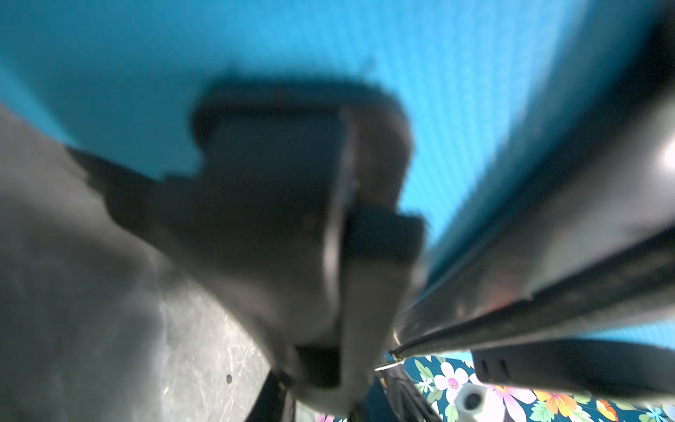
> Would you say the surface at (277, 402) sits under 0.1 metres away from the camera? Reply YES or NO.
YES
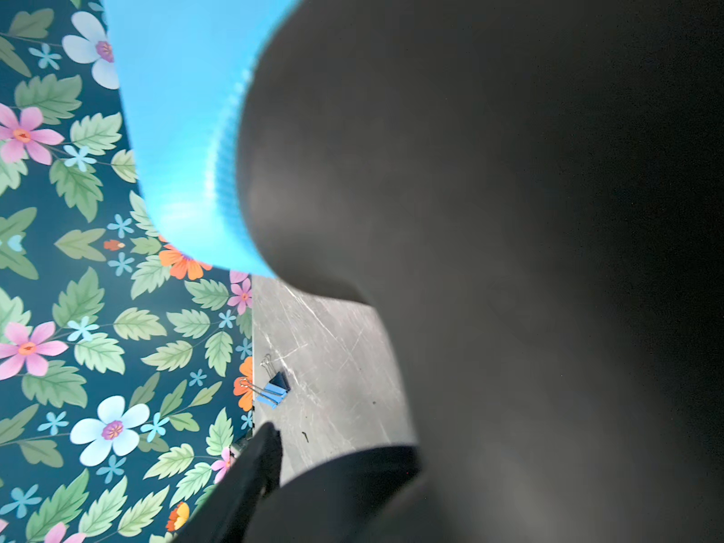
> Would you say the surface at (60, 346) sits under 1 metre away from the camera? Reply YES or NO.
YES
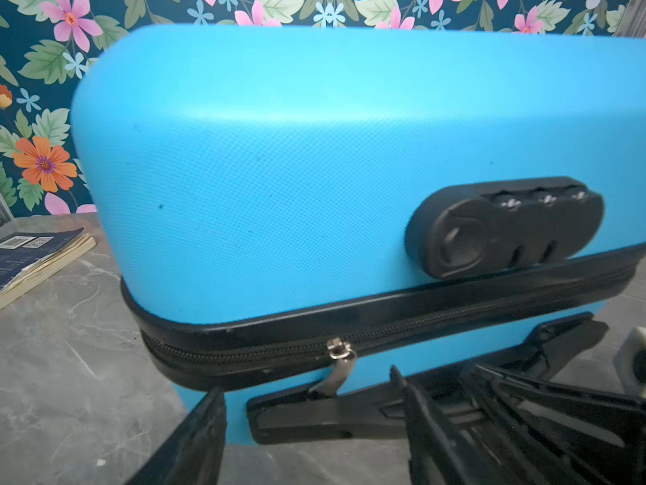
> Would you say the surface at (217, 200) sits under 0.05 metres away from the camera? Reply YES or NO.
NO
